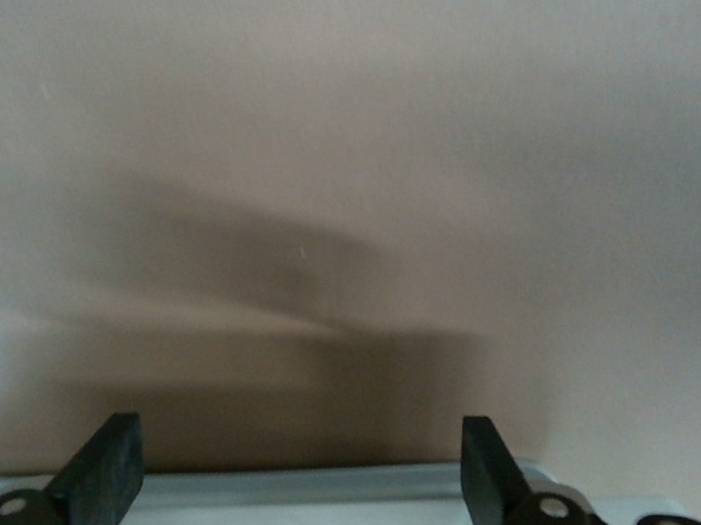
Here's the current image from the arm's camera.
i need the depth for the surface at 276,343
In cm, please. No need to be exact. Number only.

22

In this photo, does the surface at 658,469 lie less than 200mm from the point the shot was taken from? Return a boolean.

false

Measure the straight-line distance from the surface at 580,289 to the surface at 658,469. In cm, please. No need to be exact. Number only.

12

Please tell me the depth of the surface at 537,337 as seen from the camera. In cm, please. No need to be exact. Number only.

22

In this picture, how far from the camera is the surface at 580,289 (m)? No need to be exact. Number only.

0.21

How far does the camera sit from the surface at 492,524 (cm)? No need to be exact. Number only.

12

